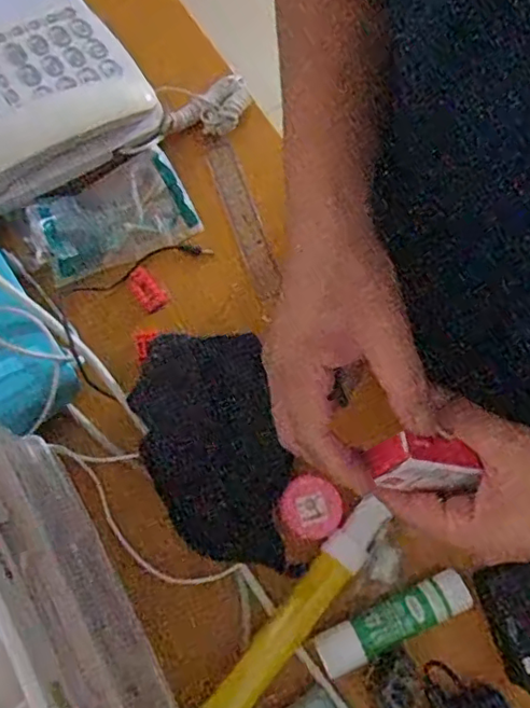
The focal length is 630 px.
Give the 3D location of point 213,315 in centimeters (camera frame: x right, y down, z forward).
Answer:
(-4.4, -3.4, 52.9)

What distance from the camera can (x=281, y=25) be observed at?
0.362 metres

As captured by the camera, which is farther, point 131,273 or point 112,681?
point 131,273

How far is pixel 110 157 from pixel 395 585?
40.5cm

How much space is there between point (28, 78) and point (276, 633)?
0.487 meters

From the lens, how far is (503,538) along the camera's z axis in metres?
0.312

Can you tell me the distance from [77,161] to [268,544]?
33.8 centimetres

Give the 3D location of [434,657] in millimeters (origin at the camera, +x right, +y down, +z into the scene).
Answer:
(119, 215, 468)

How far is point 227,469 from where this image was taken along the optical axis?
0.478 meters

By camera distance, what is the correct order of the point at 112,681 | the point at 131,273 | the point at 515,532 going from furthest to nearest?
the point at 131,273 > the point at 112,681 > the point at 515,532

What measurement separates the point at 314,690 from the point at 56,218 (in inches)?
15.88

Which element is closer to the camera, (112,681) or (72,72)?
(112,681)

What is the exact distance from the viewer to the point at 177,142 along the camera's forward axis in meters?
0.542

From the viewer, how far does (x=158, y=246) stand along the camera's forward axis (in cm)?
53.1

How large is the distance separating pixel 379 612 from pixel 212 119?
1.376 ft

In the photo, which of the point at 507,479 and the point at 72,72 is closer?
the point at 507,479

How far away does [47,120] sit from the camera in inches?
20.41

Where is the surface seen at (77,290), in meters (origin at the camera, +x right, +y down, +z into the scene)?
(-0.154, -0.053, 0.507)

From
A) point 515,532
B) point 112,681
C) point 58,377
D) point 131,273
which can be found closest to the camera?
point 515,532

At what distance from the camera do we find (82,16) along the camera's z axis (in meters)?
0.554

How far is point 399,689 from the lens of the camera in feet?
1.503

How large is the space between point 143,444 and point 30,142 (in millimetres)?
280

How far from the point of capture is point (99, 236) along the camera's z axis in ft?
1.686
